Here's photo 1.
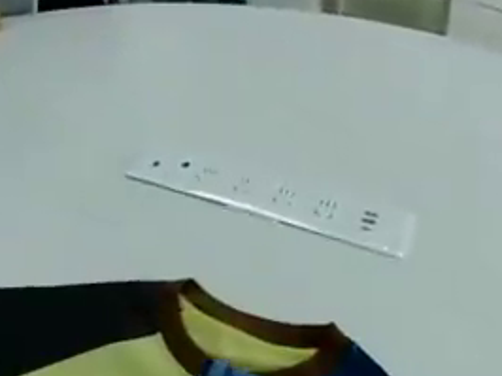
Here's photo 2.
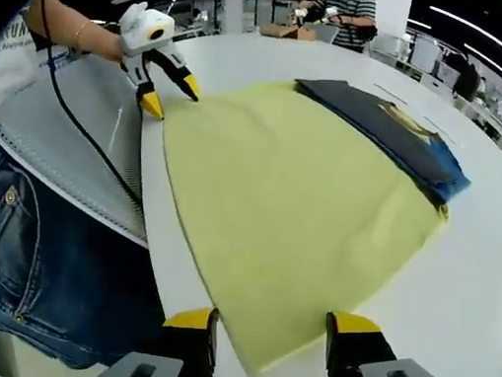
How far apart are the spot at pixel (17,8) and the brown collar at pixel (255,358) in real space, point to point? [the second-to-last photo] ~143 centimeters
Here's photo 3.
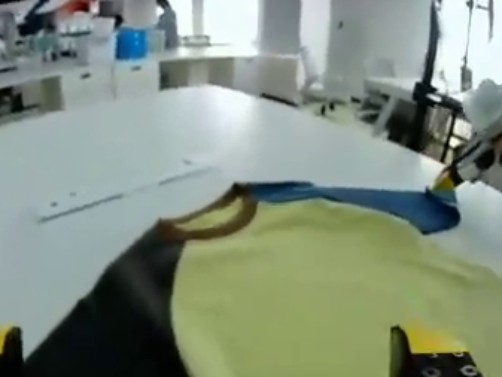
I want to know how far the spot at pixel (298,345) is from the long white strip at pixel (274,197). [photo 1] ~16 centimeters
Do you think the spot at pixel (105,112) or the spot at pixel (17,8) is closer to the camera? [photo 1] the spot at pixel (105,112)
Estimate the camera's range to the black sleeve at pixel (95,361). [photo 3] ~19 centimeters
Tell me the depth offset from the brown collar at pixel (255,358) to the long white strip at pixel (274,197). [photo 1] ~13 centimeters
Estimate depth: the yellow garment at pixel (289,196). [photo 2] ~17 centimeters
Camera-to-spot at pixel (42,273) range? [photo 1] ~33 centimeters
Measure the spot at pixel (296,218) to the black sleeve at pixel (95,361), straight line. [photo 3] ~28 centimeters
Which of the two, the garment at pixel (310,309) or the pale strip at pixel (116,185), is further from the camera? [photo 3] the pale strip
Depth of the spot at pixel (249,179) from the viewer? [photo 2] ~19 centimeters
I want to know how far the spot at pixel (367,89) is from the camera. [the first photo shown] ~55 centimeters
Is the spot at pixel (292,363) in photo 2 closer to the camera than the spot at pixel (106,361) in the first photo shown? yes
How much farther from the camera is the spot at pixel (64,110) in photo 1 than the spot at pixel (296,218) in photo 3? 16 centimeters
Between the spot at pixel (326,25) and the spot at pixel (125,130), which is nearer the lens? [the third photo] the spot at pixel (125,130)
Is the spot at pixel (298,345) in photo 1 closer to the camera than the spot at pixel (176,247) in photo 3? yes
